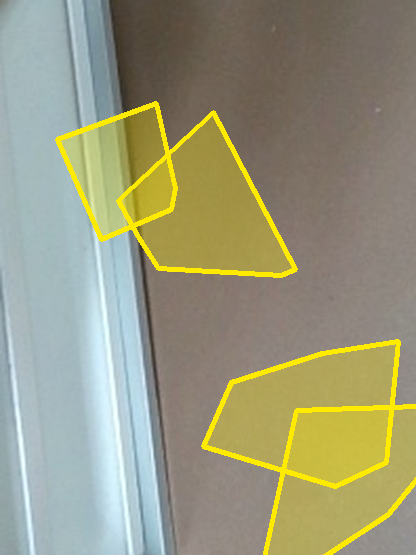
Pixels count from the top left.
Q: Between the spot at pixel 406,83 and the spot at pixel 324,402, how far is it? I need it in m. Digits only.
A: 0.116
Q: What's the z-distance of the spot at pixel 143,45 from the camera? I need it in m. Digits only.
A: 0.320
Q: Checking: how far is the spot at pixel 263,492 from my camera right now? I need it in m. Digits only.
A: 0.310
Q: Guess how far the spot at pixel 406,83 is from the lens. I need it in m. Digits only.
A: 0.288
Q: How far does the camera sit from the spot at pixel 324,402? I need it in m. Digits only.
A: 0.301
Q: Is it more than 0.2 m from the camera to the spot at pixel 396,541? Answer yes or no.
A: Yes.
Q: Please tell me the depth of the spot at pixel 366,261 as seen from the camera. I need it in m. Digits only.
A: 0.295
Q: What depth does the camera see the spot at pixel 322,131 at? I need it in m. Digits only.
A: 0.298
